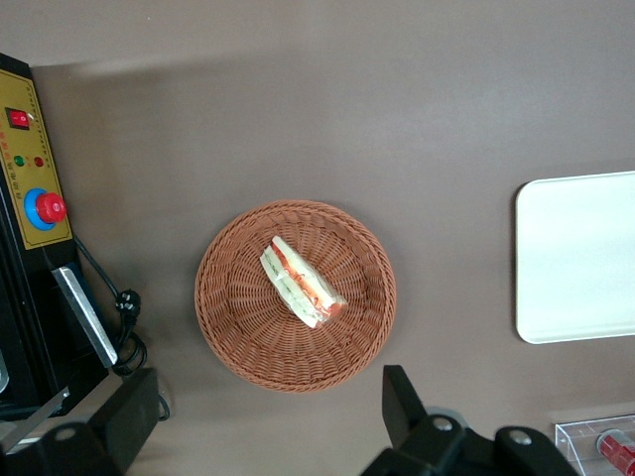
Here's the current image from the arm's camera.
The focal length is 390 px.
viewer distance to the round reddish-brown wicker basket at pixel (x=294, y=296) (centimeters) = 50.9
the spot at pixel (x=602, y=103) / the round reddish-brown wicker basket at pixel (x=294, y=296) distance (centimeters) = 53.6
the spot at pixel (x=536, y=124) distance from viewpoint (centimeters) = 57.4
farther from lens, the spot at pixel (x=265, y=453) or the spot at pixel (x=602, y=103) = spot at pixel (x=265, y=453)
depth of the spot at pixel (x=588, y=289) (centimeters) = 61.2
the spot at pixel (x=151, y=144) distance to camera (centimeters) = 57.7
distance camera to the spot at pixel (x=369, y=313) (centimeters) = 59.5
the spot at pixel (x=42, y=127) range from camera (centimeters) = 55.5
